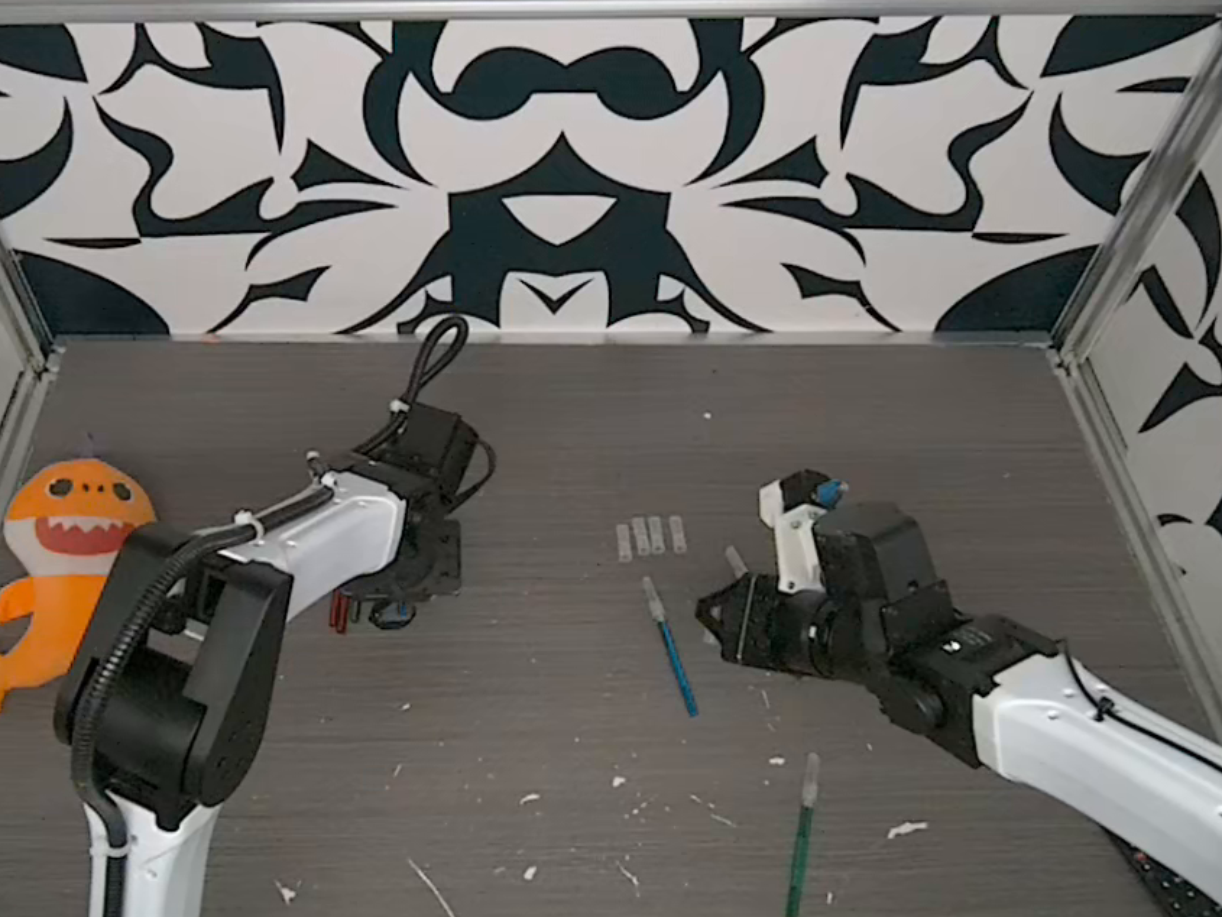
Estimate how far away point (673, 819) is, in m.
0.895
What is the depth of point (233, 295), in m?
1.225
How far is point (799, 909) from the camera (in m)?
0.853
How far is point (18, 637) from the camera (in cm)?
95.3
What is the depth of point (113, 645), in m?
0.562
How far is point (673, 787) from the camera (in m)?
0.910
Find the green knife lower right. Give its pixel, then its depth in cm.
(810, 790), 89.7 cm
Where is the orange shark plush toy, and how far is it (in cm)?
(65, 527), 95.9 cm
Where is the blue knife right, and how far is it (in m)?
(678, 670), 0.976 m
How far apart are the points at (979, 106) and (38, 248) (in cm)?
97.1
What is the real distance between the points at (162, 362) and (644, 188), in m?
0.577
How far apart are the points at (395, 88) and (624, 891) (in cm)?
73.5
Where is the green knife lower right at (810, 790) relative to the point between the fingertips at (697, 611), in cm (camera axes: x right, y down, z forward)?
9.7, 15.0, 2.6
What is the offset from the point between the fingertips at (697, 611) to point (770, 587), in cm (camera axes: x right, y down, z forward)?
3.4, -3.0, -9.7
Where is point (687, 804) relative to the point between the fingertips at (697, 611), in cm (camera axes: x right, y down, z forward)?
-0.2, 16.5, 3.6
